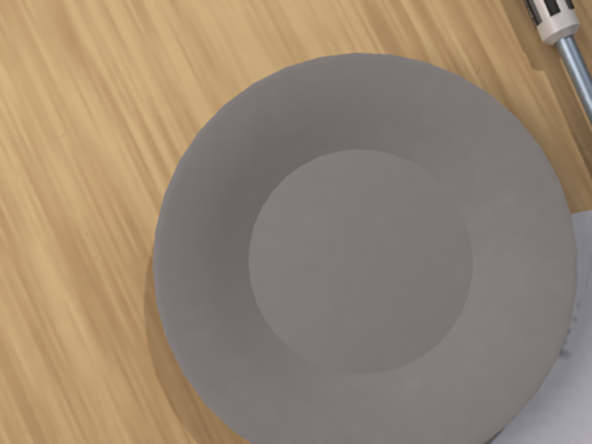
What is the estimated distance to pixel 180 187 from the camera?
0.805 feet

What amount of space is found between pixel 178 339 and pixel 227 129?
0.289 feet

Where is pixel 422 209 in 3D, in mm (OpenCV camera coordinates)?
(55, -5, 261)

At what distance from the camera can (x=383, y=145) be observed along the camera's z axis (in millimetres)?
262

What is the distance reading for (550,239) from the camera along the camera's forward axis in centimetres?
24.5

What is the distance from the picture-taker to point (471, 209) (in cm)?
25.9

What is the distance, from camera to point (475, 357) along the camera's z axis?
0.249m

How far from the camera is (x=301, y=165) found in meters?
0.262

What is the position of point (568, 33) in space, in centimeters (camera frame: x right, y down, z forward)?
(11.7, -8.1, 25.7)

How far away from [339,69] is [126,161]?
10.2cm

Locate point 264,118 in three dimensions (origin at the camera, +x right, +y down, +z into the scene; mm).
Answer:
(-13, -44, 252)

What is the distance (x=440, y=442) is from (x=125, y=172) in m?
0.175

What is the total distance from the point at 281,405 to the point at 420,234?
93 millimetres

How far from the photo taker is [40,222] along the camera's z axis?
10.43 inches

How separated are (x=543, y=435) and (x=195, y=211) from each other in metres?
0.176

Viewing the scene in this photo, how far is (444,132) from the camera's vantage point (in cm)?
25.6

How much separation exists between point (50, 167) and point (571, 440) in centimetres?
25.6

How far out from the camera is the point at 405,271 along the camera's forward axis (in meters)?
0.258
